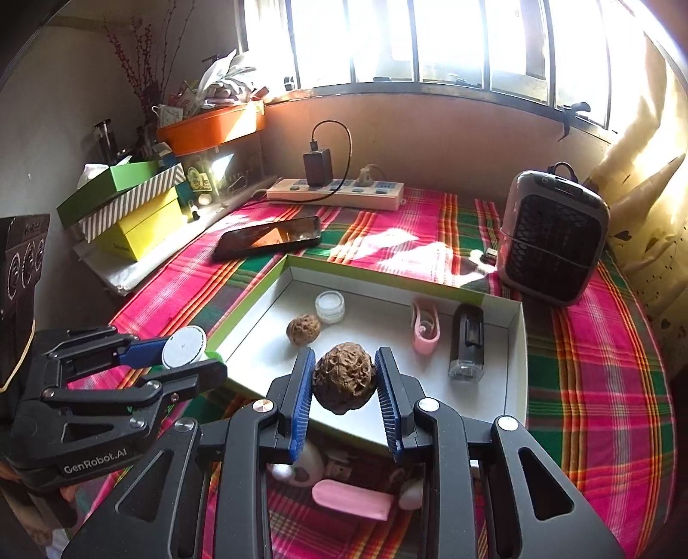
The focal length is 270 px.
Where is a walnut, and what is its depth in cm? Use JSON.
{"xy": [345, 379], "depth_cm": 9.9}
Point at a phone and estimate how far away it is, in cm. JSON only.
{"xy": [287, 235], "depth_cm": 35.9}
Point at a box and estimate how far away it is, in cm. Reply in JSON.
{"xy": [137, 233], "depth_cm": 37.7}
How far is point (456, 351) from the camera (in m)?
0.19
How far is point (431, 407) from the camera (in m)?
0.08
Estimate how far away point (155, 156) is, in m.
0.47
